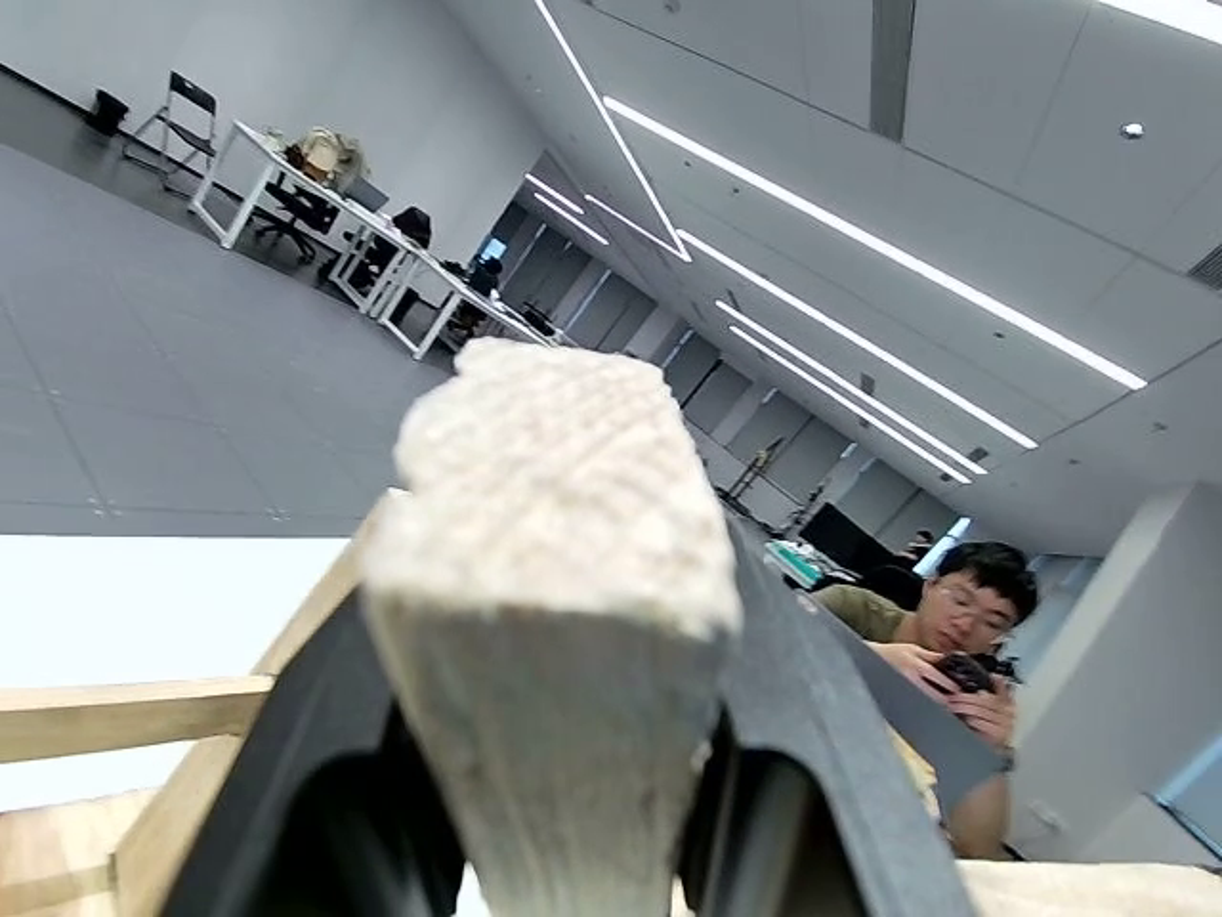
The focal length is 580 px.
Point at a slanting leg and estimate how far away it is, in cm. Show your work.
Location: (554, 610)
Endpoints: (373, 628), (739, 628)
Apparent size = 739 − 373 = 366 px
True size ≈ 3.5 cm
Distance = focal length × true size / apparent size = 580 × 3.5 / 366 = 5.5 cm
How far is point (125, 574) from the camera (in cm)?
41.0
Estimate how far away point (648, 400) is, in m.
0.073
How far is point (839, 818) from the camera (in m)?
0.053
